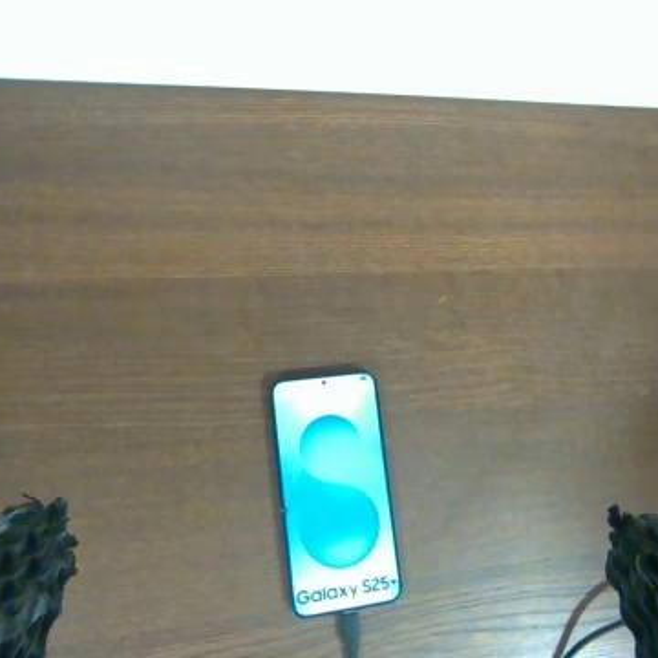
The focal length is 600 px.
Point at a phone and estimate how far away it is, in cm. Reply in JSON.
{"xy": [328, 423], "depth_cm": 41.3}
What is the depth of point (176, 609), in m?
0.381
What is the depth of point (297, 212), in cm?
44.6
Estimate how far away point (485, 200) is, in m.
0.481
